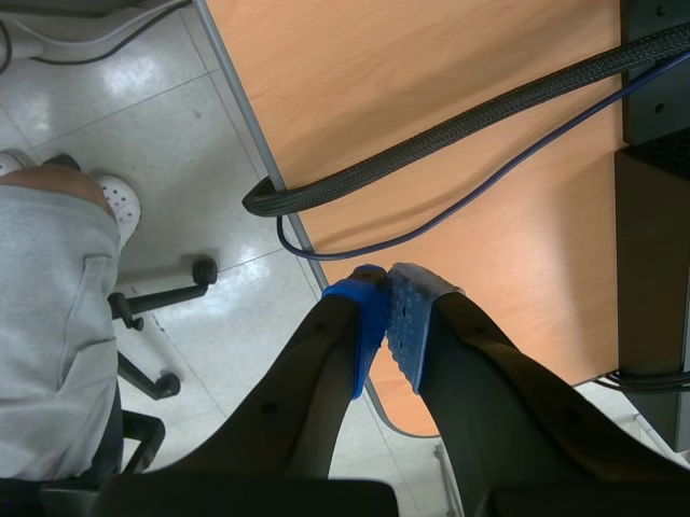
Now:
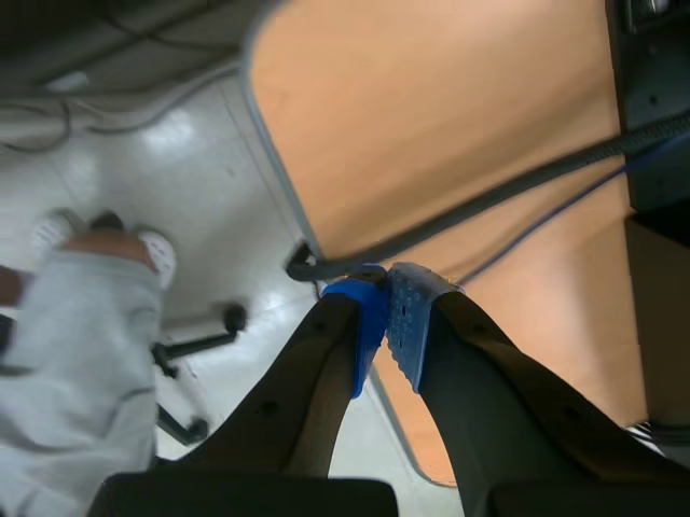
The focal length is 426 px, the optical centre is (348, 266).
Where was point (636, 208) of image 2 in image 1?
[629, 140]
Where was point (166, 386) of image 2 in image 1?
[131, 339]
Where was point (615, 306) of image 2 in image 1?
[597, 249]
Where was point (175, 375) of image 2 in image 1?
[140, 328]
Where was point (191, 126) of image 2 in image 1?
[153, 61]
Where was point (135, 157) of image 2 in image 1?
[91, 94]
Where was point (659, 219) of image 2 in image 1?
[653, 150]
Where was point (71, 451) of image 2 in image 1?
[23, 403]
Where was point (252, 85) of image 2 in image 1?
out of view
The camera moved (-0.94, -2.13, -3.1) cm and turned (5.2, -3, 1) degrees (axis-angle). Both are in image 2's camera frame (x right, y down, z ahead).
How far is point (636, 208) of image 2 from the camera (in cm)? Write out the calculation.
In image 1: (629, 140)
Lens distortion: small
Corrected for the turn = (629, 140) rotated by (-5.2, 3, -1) degrees = (653, 172)
Shift in y = 172 - 208 = -36 px
Pixels from centre = 172 - 266 = -94 px
Depth = (focal length * move down - pixels from centre * move ahead) / shift = (426 * (-2.13) - (-94) * (-3.1)) / (-36) = (-907.38 - 291.4) / (-36) = -1198.78 / (-36) = 33.3 cm
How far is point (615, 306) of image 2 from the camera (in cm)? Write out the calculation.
In image 1: (597, 249)
Lens distortion: small
Corrected for the turn = (597, 249) rotated by (-5.2, 3, -1) degrees = (628, 283)
Shift in y = 283 - 306 = -23 px
Pixels from centre = 283 - 266 = 17 px
Depth = (focal length * move down - pixels from centre * move ahead) / shift = (426 * (-2.13) - 17 * (-3.1)) / (-23) = (-907.38 - (-52.7)) / (-23) = -854.68 / (-23) = 37.2 cm
